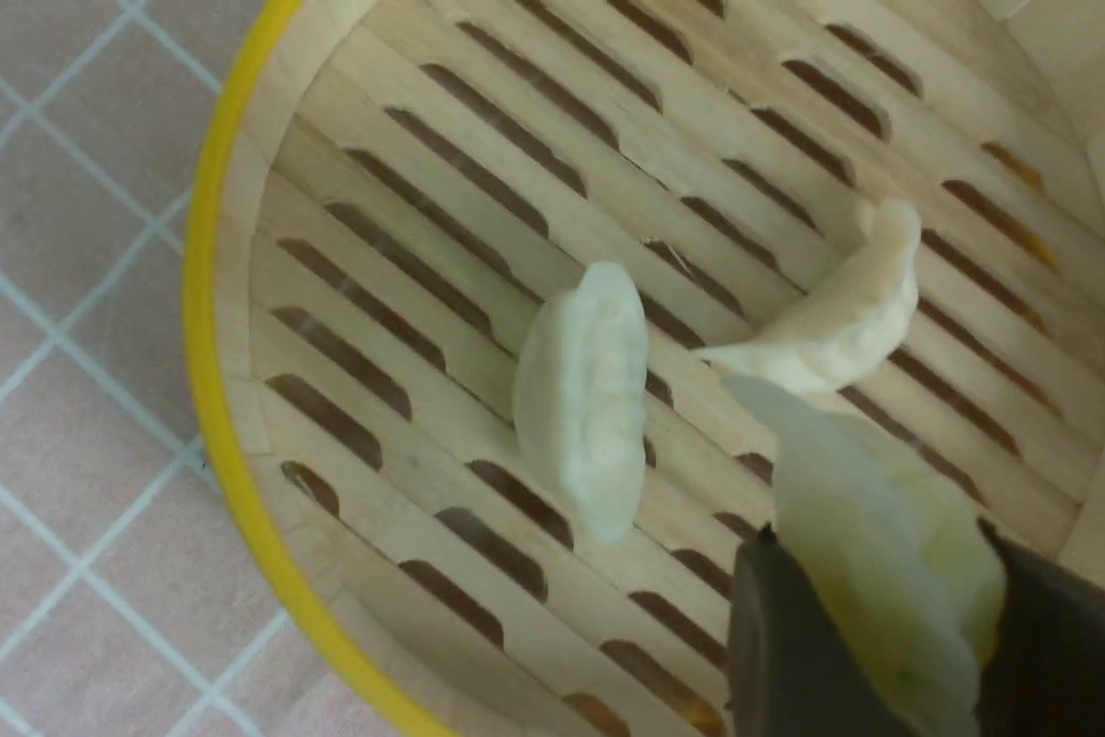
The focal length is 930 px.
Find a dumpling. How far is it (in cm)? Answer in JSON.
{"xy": [582, 370], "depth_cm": 20.3}
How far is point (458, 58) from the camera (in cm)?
22.9
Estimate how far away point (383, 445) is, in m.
0.225
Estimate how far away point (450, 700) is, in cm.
20.3
